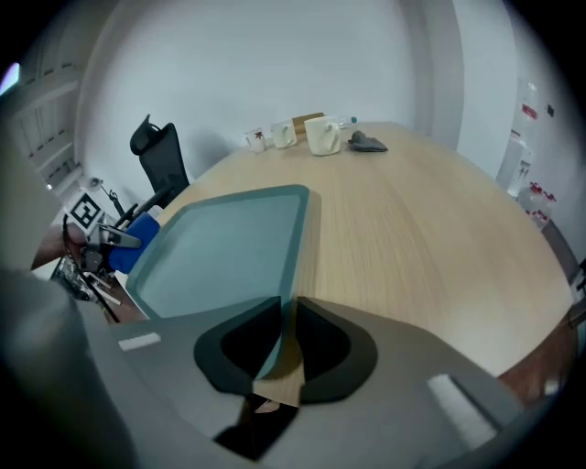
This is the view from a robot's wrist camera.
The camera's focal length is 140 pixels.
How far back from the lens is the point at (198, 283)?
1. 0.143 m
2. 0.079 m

1

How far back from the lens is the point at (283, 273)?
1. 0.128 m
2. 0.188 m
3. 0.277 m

1

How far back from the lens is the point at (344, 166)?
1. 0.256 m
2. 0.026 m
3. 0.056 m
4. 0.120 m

1

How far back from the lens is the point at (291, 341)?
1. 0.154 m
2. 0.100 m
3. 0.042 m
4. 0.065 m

2

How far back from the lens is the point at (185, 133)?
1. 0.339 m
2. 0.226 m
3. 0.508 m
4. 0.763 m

4

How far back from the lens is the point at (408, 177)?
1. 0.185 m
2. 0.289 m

1

